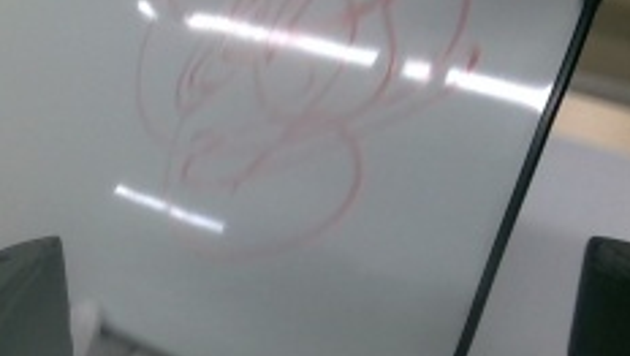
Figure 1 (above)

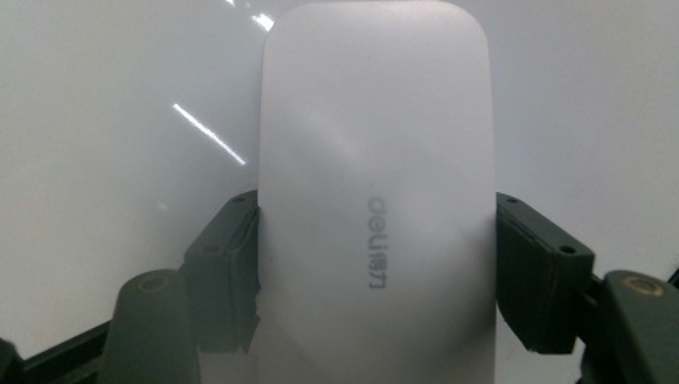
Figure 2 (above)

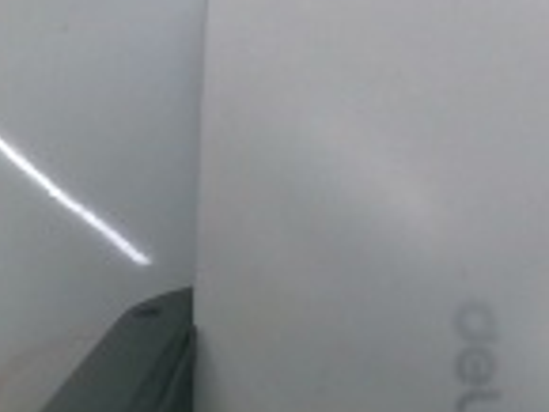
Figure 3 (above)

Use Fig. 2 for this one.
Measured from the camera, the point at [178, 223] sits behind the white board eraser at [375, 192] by 3.1 centimetres.
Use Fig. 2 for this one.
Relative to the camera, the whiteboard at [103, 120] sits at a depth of 11.8 centimetres.
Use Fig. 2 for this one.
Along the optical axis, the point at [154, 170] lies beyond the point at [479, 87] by 2.9 centimetres.
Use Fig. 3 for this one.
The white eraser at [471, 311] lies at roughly 8.3 centimetres from the camera.
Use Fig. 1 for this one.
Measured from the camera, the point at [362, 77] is 17.5 centimetres away.
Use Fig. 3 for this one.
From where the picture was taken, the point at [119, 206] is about 12.2 centimetres away.
